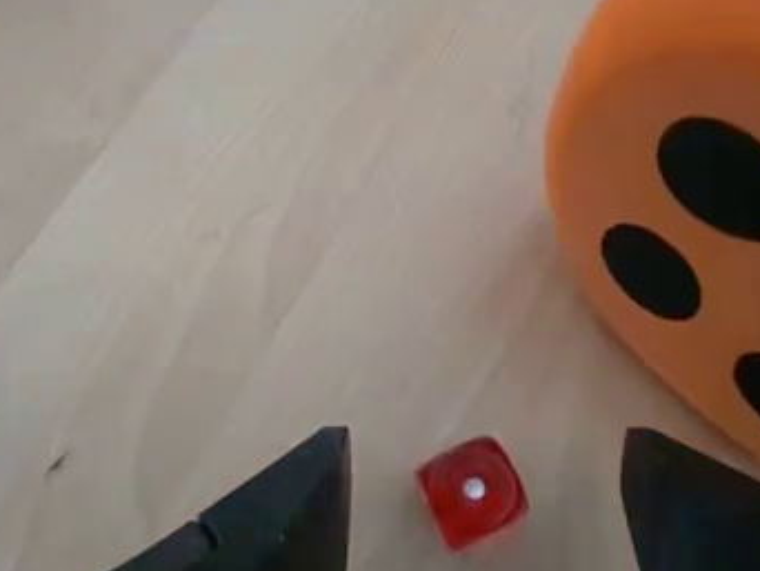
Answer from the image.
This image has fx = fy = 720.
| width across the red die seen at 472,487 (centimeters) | 1.4 |
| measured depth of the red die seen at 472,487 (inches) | 4.3 |
